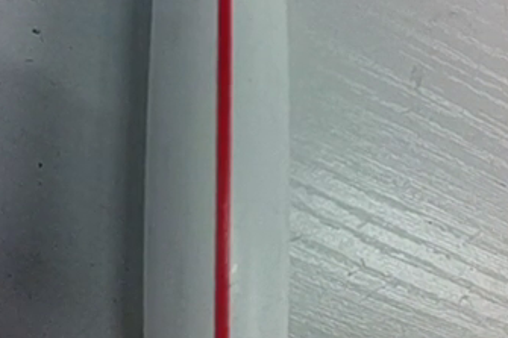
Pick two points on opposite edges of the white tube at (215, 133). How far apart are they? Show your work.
Actual span ≈ 2.3 cm
Endpoints: (147, 133), (287, 133)
Apparent span = 287 - 147 = 140 px
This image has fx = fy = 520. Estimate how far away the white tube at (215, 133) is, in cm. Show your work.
Distance from the camera = focal length × actual span / apparent span = 520 × 2.3 / 140 = 8.5 cm
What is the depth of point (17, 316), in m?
0.096
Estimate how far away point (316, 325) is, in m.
0.098
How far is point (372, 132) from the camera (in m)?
0.105
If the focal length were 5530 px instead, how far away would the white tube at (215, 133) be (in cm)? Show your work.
Distance from the camera = focal length × actual span / apparent span = 5530 × 2.3 / 140 = 90.8 cm
